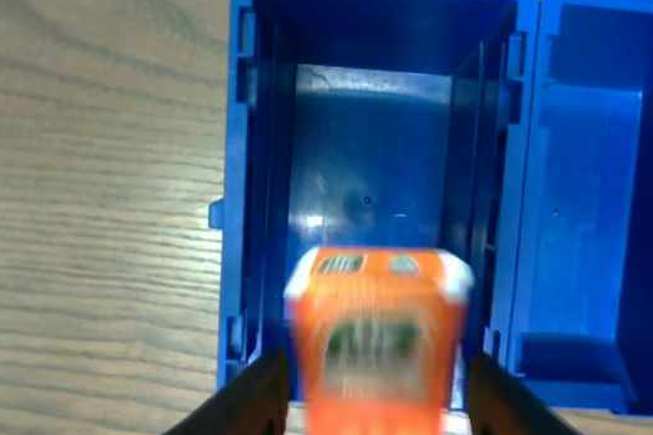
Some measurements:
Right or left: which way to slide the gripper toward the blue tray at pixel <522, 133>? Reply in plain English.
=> The lateral correction needed for the blue tray at pixel <522, 133> is to the right.
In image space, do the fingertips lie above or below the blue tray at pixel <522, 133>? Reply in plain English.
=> The fingertips appear below the blue tray at pixel <522, 133> in the 2D image.
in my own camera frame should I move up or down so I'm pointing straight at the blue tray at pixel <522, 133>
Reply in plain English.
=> Going by the hand-eye camera, the hand must shift toward the blue tray at pixel <522, 133> up.
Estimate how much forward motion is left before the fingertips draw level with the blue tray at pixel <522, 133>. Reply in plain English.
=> Moving straight along its axis, the tool tip reaches the level of the blue tray at pixel <522, 133> after 0.058m.
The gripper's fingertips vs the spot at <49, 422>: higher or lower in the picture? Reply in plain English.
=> The gripper's fingertips are higher in the picture.
